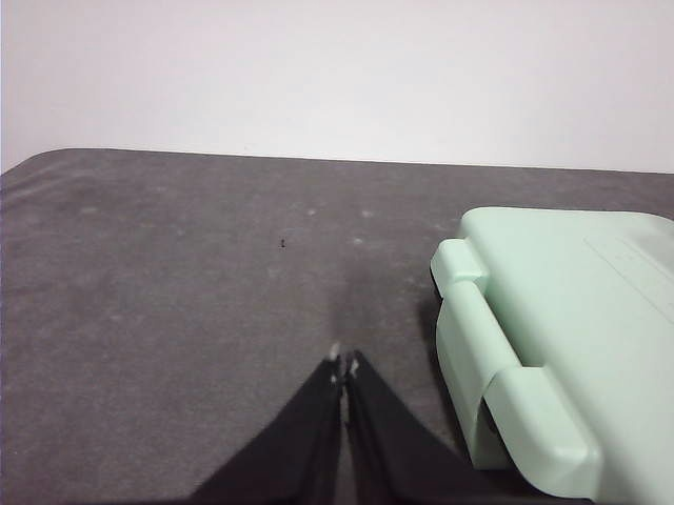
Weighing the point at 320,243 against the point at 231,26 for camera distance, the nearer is the point at 320,243.
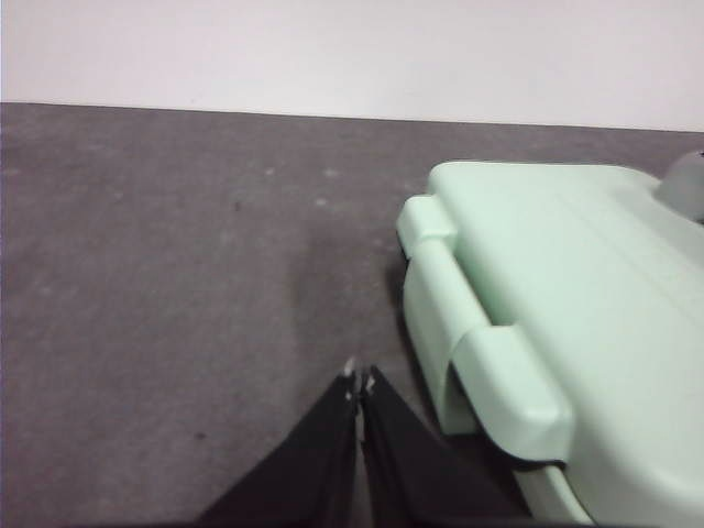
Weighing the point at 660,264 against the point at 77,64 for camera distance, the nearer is the point at 660,264.
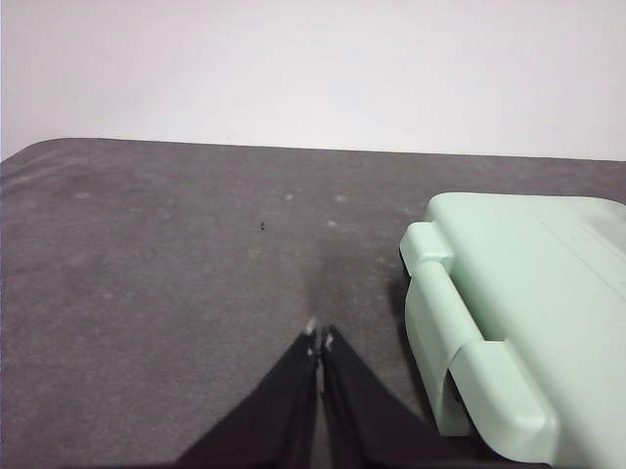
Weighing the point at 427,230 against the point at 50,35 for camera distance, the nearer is the point at 427,230.
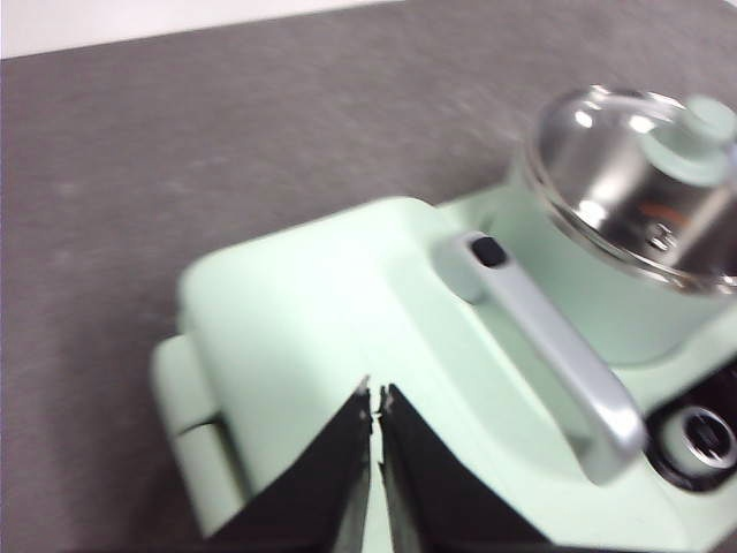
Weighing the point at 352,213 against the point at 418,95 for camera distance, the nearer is the point at 352,213.
